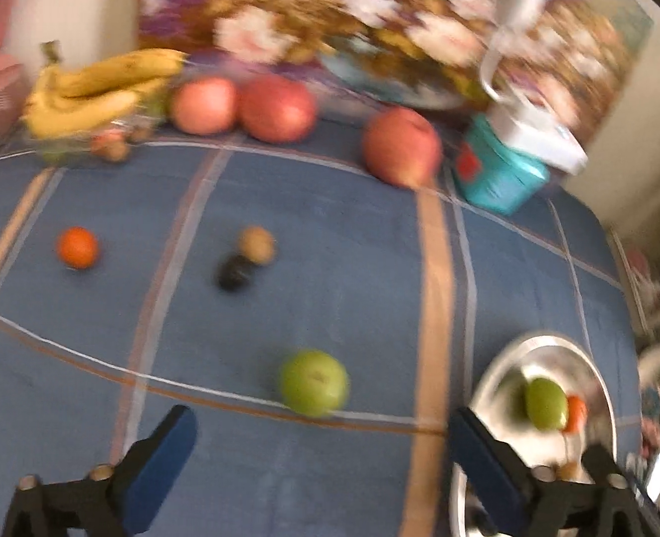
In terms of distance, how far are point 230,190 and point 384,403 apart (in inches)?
8.39

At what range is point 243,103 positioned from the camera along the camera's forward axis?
0.270 metres

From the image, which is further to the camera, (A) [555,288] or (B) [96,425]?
(A) [555,288]

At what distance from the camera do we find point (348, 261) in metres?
0.239

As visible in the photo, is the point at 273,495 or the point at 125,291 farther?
the point at 125,291

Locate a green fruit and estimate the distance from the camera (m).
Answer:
[314,383], 0.148 m

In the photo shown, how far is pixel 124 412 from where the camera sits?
0.153 metres

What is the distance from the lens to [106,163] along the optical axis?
25.1cm

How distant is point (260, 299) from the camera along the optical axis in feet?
0.698

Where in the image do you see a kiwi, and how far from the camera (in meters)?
[255, 243], 0.213 meters

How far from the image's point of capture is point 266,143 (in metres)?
0.295

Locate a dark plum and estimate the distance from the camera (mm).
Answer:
(236, 272), 202 mm

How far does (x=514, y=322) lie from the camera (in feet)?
0.802

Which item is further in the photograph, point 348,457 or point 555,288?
point 555,288

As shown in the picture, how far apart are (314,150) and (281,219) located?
10.1cm

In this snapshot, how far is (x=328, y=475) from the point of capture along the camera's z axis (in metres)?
0.162

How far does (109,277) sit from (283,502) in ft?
0.688

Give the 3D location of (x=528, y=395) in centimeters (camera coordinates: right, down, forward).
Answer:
(17.2, 10.0, 20.5)

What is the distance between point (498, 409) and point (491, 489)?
0.179 meters

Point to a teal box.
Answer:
(500,176)

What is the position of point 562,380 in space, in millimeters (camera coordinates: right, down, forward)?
(235, 99, 226)
